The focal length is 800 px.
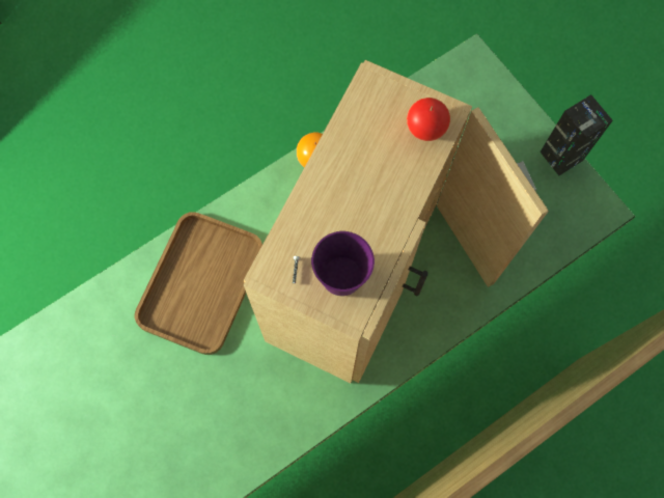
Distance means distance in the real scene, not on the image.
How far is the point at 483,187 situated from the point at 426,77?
49.6 cm

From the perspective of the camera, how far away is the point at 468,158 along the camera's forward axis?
56.32 inches

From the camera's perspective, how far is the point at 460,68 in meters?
1.841

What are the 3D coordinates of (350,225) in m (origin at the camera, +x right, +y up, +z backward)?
(0.028, 0.036, -1.254)

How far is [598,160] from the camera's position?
8.945ft

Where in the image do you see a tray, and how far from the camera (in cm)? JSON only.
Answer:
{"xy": [198, 283], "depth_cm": 168.0}

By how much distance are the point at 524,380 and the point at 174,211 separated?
1250mm

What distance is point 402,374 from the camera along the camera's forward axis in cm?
162.8

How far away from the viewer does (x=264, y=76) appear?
281.7cm

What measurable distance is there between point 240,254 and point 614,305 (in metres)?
1.414

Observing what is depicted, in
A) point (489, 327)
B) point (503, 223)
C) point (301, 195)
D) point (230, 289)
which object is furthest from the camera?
point (489, 327)

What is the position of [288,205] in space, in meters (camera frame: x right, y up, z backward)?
(-0.068, 0.068, -1.264)

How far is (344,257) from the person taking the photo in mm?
1234

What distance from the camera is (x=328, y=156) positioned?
4.232ft

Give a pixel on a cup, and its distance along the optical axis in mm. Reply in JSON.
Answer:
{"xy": [342, 263], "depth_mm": 1232}

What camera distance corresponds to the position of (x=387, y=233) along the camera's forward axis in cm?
125.0

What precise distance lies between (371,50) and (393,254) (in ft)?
5.781

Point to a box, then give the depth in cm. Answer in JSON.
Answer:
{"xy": [575, 135], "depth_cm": 160.7}

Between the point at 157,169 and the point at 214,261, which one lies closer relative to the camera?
the point at 214,261

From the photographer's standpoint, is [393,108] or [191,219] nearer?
[393,108]
